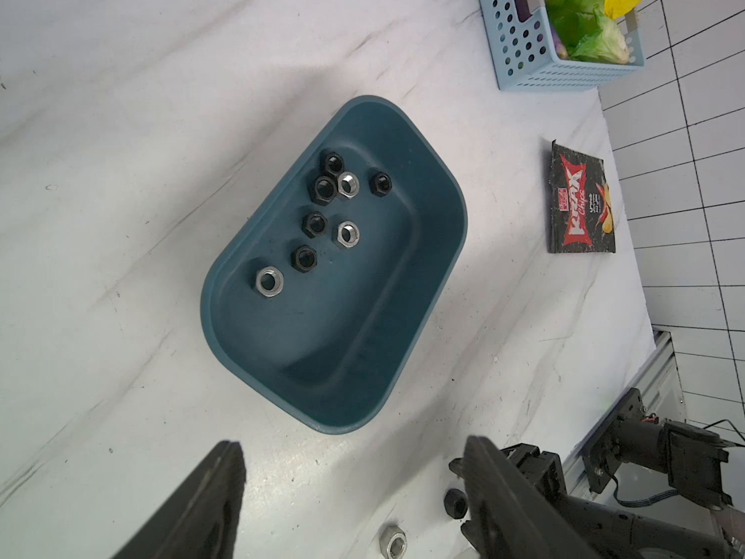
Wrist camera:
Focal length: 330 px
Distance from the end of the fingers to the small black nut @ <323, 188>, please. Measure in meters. About 0.251 meters straight-line.
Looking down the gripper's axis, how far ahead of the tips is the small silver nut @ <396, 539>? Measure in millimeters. 116 millimeters along the approach axis.
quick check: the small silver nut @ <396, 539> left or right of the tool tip Confirmed: right.
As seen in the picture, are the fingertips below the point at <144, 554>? No.
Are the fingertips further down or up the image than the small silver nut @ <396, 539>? In the image, the fingertips appear further up.
